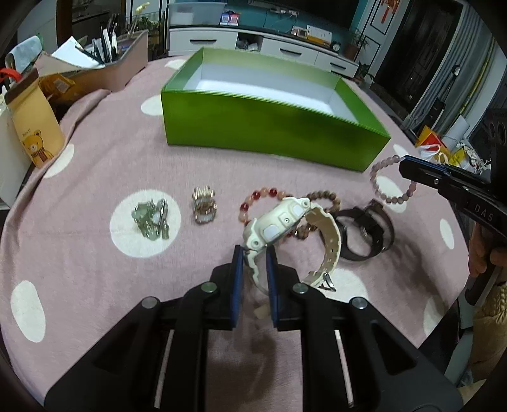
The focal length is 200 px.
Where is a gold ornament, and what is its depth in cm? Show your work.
Position in the image: (204, 209)
Edge pixels: (203, 187), (205, 223)
Size in the image = √((205 − 203)² + (223 − 187)²) = 36 px
Physical size ≈ 3.3 cm
Distance from the camera = focal length × physical size / size in the image = 200 × 3.3 / 36 = 18.3 cm
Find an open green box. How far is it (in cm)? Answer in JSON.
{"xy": [269, 127], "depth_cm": 19.6}
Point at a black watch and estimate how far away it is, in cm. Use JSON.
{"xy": [364, 234], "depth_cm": 19.6}
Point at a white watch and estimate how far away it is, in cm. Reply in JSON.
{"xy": [282, 222], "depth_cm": 10.4}
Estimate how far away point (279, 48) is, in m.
1.422
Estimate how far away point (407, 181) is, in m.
0.286
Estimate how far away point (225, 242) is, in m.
0.164
